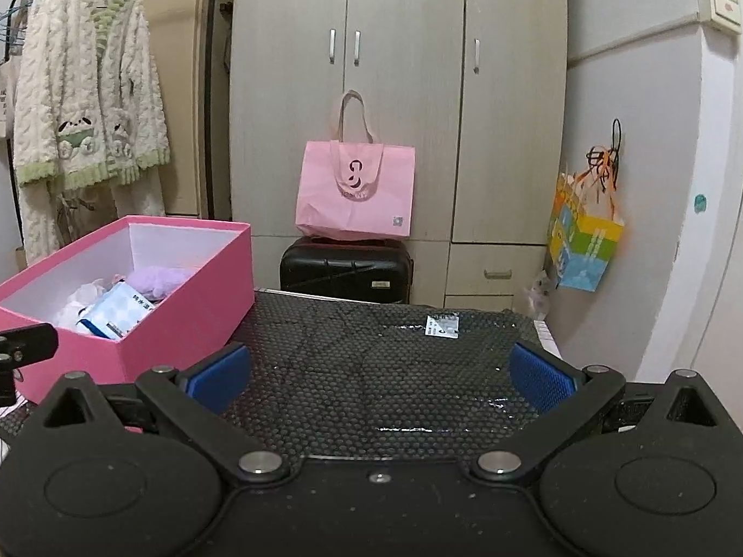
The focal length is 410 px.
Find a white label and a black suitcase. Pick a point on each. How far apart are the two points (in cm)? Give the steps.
White label: pixel (442, 326), depth ≈ 49.4 cm
Black suitcase: pixel (344, 272), depth ≈ 106.1 cm
Offset in the image plane ≈ 17.5 cm
Depth offset = 106.1 - 49.4 = 56.7 cm
Total distance = sqrt(offset in the image plane^2 + depth offset^2) = sqrt(17.5^2 + 56.7^2) = 59.3 cm
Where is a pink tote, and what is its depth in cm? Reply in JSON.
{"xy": [357, 187], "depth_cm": 109.6}
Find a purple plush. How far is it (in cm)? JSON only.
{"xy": [159, 280], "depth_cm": 42.1}
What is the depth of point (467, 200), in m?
1.240
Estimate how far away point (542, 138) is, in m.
1.173
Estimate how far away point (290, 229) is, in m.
1.250
